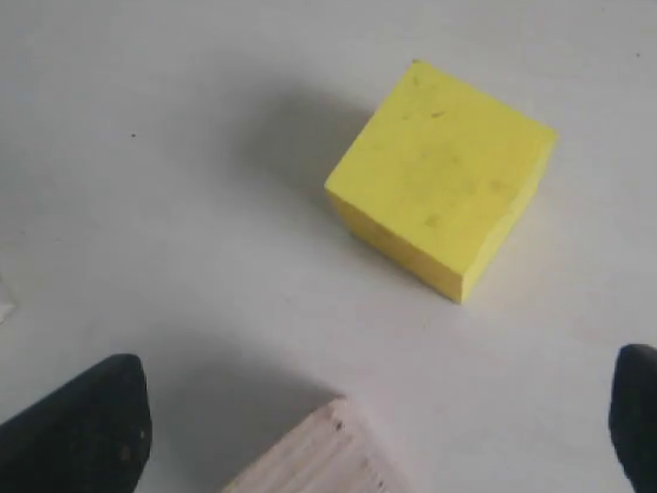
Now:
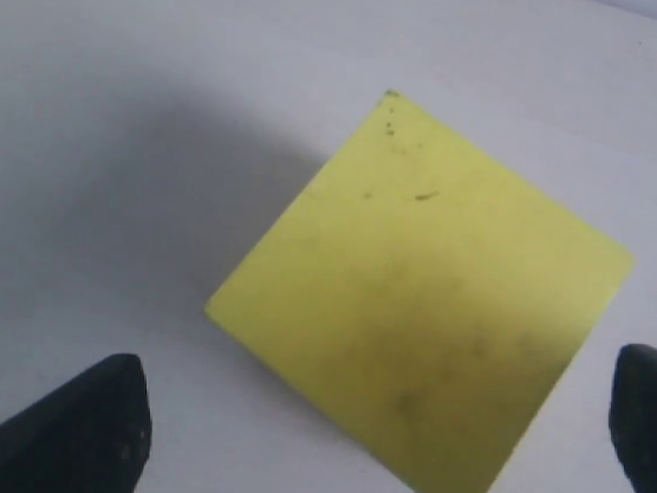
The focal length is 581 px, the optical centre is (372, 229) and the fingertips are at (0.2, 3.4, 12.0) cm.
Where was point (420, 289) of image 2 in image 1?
[436, 163]
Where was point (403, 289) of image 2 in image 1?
[427, 164]
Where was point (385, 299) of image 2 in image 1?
[418, 170]
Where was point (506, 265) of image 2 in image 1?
[483, 146]
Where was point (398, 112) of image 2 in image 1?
[420, 71]
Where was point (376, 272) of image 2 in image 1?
[412, 157]
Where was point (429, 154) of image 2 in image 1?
[439, 91]
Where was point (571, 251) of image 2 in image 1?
[520, 134]
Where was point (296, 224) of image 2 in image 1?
[367, 137]
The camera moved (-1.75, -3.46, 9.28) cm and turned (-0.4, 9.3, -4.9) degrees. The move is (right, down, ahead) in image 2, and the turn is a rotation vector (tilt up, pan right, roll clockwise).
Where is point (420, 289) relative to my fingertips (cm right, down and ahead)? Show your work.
Same point in image 1: (436, 163)
Lens distortion: small
Corrected for the turn = (436, 163) rotated by (0.4, -9.3, 4.9) degrees = (347, 161)
Parallax in y = 161 − 289 = -128 px
Pixels from centre = 161 − 229 = -68 px
Depth = (focal length × move down − pixels from centre × move ahead) ÷ parallax = (581 × (-3.46) − (-68) × 9.28) ÷ (-128) = (-2010.26 − (-631.04)) ÷ (-128) = -1379.22 ÷ (-128) = 10.8 cm
Right of the camera = (x − centre x) × depth ÷ focal length = (420 − 372) × 10.8 ÷ 581 = 0.9 cm
Down from the camera = (y − centre y) × depth ÷ focal length = (289 − 229) × 10.8 ÷ 581 = 1.1 cm
From the fingertips = (right, down, depth) − fingertips = (0.9, 1.1, 10.8) − (0.2, 3.4, 12.0) = (0.7, -2.3, -1.2) cm
Would the fingertips close on that exact spot? no
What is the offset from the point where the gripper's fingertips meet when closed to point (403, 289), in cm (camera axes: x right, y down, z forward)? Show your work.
Same point in image 1: (427, 164)
Lens distortion: small
Corrected for the turn = (427, 164) rotated by (0.4, -9.3, 4.9) degrees = (338, 161)
Parallax in y = 161 − 289 = -128 px
Pixels from centre = 161 − 229 = -68 px
Depth = (focal length × move down − pixels from centre × move ahead) ÷ parallax = (581 × (-3.46) − (-68) × 9.28) ÷ (-128) = (-2010.26 − (-631.04)) ÷ (-128) = -1379.22 ÷ (-128) = 10.8 cm
Right of the camera = (x − centre x) × depth ÷ focal length = (403 − 372) × 10.8 ÷ 581 = 0.6 cm
Down from the camera = (y − centre y) × depth ÷ focal length = (289 − 229) × 10.8 ÷ 581 = 1.1 cm
From the fingertips = (right, down, depth) − fingertips = (0.6, 1.1, 10.8) − (0.2, 3.4, 12.0) = (0.4, -2.3, -1.2) cm
Would the fingertips close on that exact spot? no
